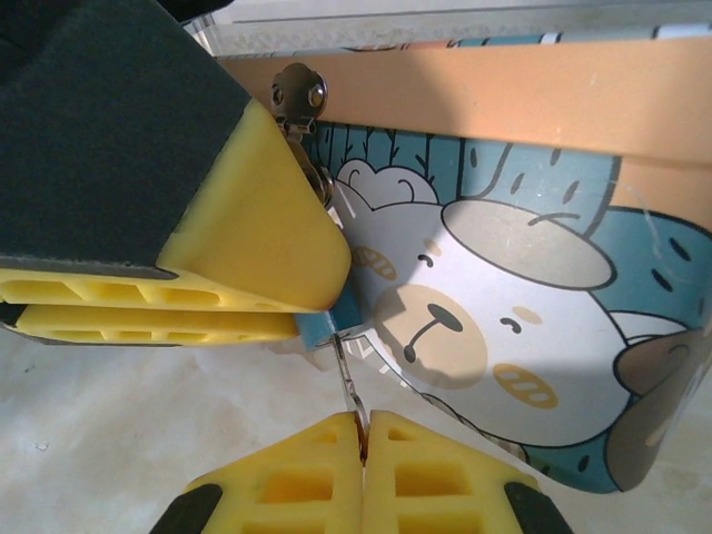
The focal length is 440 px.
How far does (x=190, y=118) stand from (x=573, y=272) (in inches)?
2.50

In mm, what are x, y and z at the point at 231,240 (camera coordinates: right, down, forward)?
(-20, -5, 70)

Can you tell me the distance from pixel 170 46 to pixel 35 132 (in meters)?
0.03

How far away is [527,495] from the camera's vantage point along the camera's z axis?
61mm

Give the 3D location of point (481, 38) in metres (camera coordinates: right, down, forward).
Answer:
(0.020, -0.037, 0.069)

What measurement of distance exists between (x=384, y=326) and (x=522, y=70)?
0.06 meters

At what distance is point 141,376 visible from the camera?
0.22 meters

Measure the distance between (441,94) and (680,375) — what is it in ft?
0.19

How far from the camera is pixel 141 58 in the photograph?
0.226ft

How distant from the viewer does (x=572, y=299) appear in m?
0.06

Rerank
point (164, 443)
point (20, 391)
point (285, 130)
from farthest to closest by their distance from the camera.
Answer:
point (20, 391) → point (164, 443) → point (285, 130)

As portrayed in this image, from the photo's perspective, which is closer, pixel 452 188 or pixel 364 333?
pixel 452 188

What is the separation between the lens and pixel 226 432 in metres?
0.18

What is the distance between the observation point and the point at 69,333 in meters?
0.10

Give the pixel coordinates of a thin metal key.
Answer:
(347,384)

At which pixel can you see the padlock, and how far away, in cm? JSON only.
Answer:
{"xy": [320, 324], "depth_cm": 9.4}

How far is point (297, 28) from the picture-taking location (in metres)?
0.58

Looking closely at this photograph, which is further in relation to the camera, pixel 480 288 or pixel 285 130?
pixel 285 130

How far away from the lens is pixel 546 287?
0.219 feet
